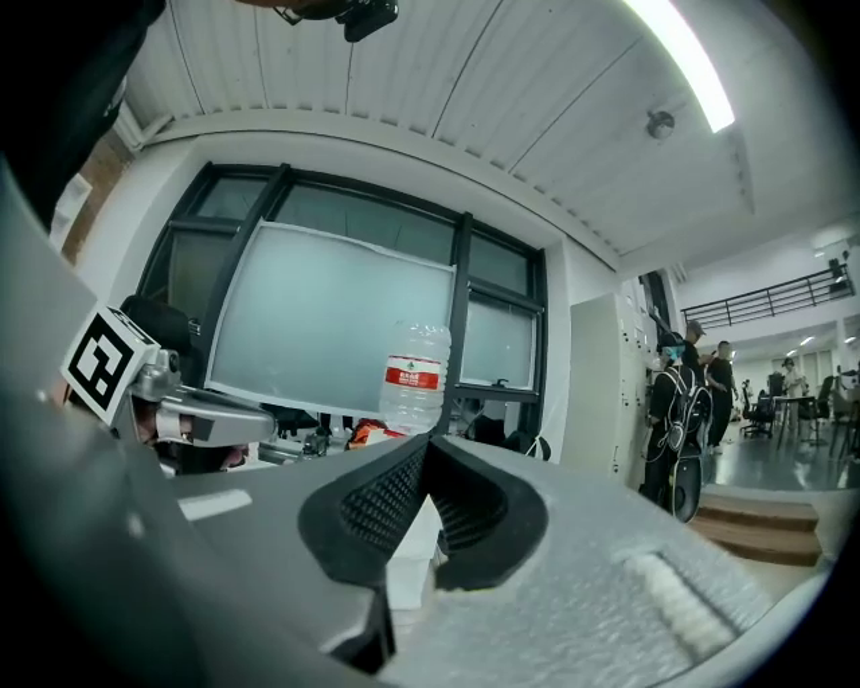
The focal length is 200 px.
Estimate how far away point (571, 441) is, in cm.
121.0
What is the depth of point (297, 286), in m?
1.179
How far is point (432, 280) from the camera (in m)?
1.500
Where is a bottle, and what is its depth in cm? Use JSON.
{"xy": [417, 368], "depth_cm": 67.0}
